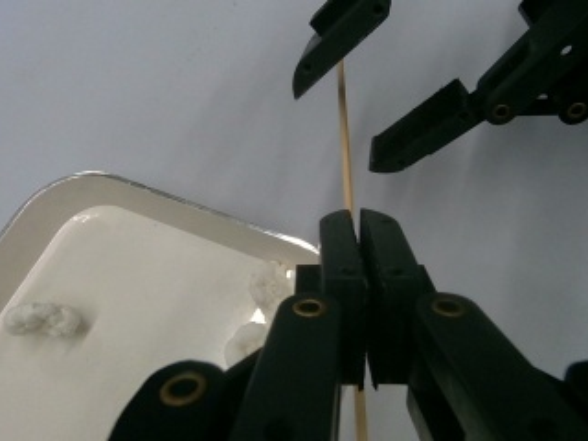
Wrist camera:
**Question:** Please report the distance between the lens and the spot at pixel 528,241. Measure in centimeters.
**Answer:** Maybe 17.3 centimeters.

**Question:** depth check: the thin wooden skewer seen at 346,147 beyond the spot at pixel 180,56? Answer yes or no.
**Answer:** No

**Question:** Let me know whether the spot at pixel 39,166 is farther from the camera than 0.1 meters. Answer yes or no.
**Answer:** Yes

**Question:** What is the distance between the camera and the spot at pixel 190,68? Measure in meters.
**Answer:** Estimated at 0.230 meters.

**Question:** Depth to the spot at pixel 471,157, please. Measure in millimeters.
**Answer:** That's 193 millimeters.

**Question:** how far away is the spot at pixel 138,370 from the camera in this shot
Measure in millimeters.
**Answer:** 162 millimeters, roughly.

